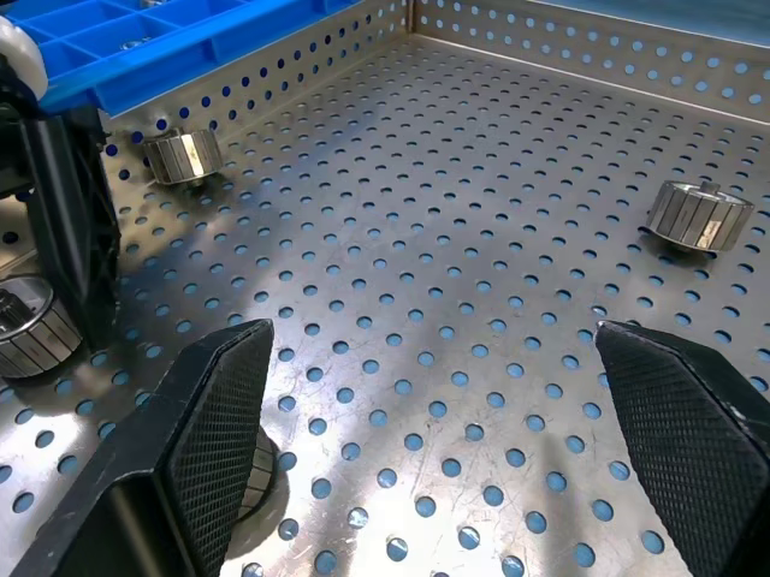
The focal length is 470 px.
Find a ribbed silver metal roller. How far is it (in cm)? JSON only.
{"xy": [702, 216], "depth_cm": 20.8}
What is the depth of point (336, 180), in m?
0.261
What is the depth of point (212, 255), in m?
0.223
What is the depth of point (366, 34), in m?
0.351
